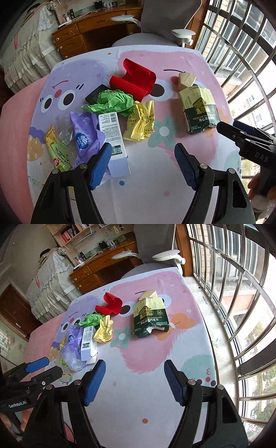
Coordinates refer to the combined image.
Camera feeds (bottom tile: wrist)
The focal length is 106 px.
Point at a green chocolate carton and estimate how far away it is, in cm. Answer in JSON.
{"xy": [150, 318], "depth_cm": 25.1}
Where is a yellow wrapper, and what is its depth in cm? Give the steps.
Pixel: (104, 331)
Edges: (100, 342), (110, 318)
Apparent span = √((110 - 100)² + (342 - 318)²) = 26 px
Physical span ≈ 7.7 cm
Distance = focal length × physical span / apparent span = 106 × 7.7 / 26 = 31.4 cm
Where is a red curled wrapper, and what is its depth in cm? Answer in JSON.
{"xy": [110, 305], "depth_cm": 36.3}
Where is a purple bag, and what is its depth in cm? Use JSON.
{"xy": [72, 351], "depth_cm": 27.2}
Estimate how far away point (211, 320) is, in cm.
59.3
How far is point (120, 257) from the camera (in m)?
0.861
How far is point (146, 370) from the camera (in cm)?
22.7
